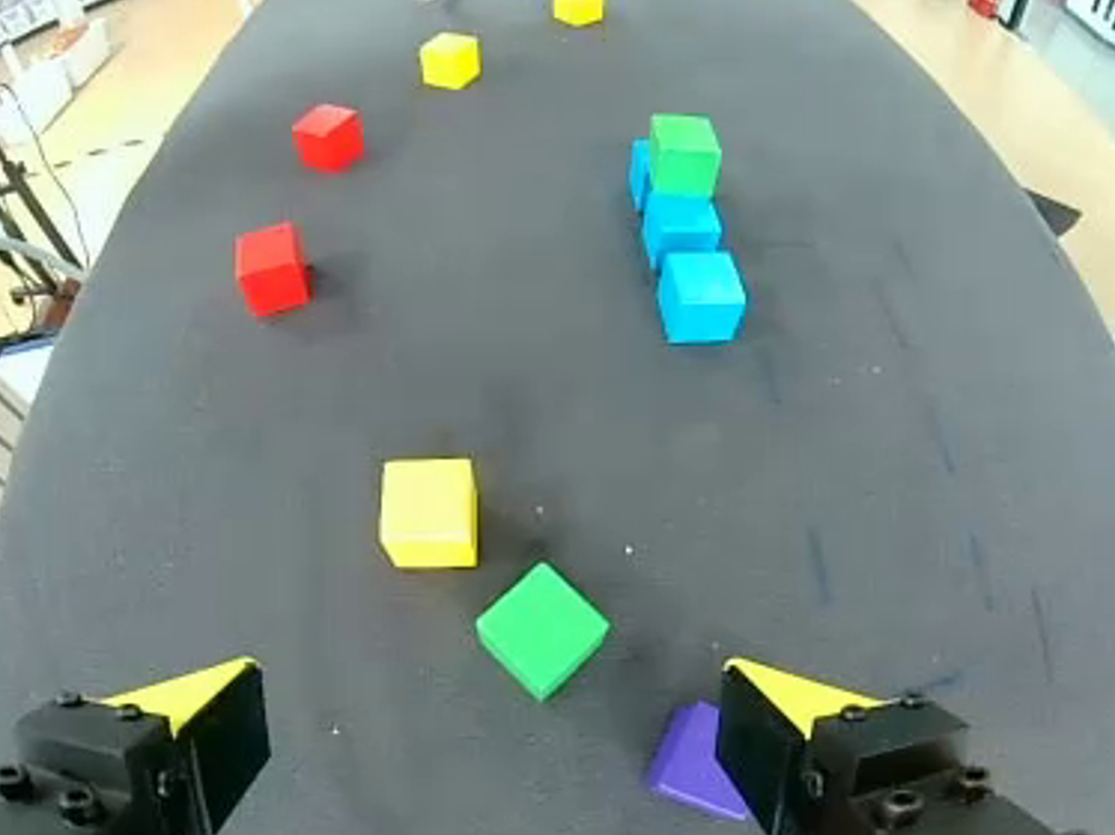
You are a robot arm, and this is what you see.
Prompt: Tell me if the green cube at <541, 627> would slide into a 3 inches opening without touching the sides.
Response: Yes

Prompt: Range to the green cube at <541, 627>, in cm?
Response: About 18.7 centimetres

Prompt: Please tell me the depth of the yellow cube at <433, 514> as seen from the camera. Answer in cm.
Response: About 20.7 centimetres

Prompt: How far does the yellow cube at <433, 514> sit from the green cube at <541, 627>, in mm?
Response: About 52 millimetres

